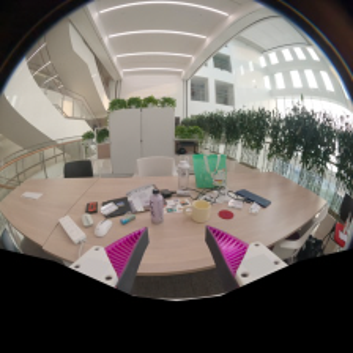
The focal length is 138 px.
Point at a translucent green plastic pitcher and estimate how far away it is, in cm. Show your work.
Pixel: (210, 169)
Edge pixels: (194, 171), (226, 171)
Span in pixels = 226 - 194 = 32 px
Real span: about 24.6 cm
Depth = focal length * real span / span in pixels = 138 * 24.6 / 32 = 106.1 cm
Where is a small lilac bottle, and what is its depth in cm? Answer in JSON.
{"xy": [156, 207], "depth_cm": 60.5}
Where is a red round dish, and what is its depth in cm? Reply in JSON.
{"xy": [226, 213], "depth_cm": 72.3}
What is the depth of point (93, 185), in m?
1.075
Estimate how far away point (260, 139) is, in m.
2.711
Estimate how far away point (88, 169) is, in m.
1.526
